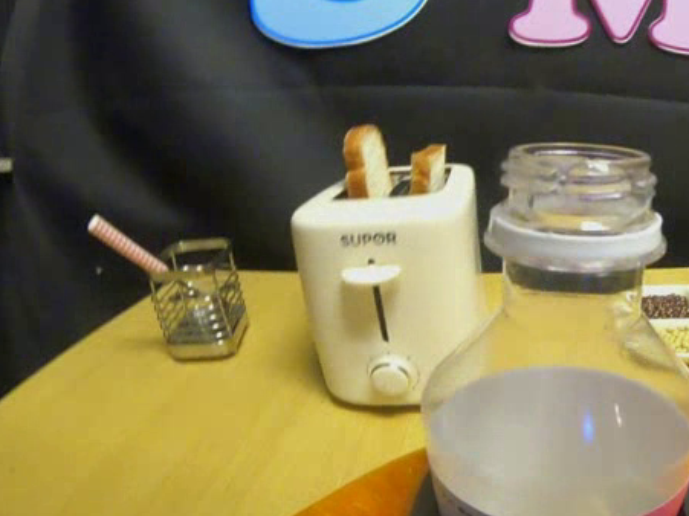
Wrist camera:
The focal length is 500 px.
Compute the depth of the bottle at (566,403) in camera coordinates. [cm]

7.9

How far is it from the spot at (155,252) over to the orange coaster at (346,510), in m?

0.729

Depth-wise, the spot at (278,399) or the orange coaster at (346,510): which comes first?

orange coaster at (346,510)

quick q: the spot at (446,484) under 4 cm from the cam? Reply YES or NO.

NO

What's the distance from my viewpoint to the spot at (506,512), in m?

0.081

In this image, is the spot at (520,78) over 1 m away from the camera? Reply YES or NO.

NO

